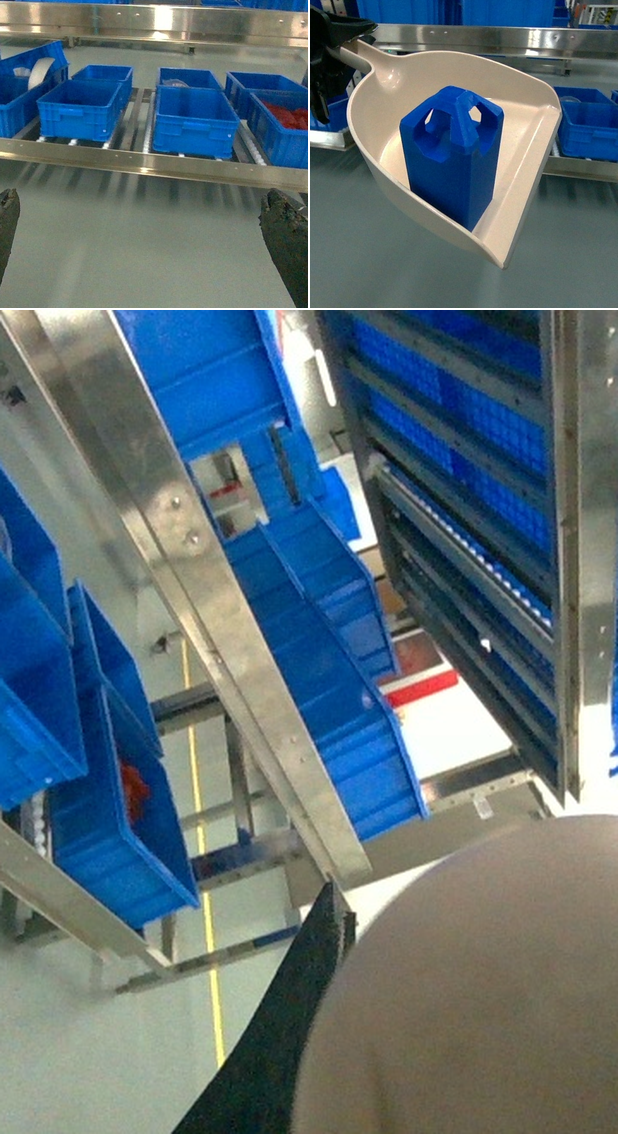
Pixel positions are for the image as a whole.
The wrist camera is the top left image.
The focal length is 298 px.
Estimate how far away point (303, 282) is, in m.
0.08
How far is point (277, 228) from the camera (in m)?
0.09
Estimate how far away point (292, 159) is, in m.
1.12
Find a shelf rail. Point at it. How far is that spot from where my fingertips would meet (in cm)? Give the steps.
Where the fingertips would meet: pixel (137, 202), depth: about 10.1 cm
Shelf rail: pixel (163, 163), depth: about 118.1 cm
Forward = object depth - fingertip depth = 118.1 - 10.1 = 108.0 cm
Right of the fingertips: about 20.3 cm
Down from the fingertips: about 9.2 cm
Distance = sqrt(forward^2 + right^2 + down^2) = sqrt(108.0^2 + 20.3^2 + 9.2^2) = 110.3 cm
